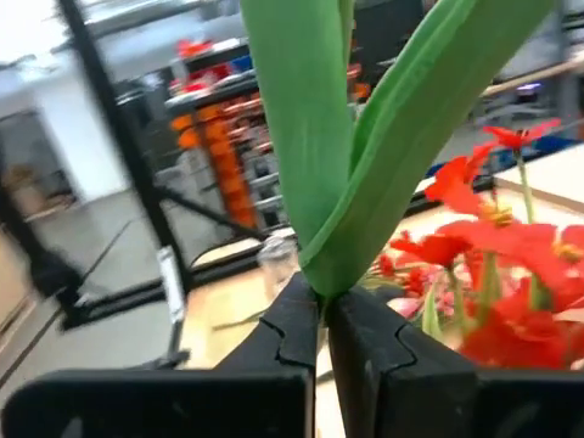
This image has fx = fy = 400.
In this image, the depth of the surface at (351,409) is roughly 7.8 cm.
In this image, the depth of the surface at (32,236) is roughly 71.1 cm.
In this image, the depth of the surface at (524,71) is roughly 245.9 cm.
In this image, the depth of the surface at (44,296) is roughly 76.4 cm.
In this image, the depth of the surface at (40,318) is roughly 295.5 cm.
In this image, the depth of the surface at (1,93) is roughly 450.0 cm.
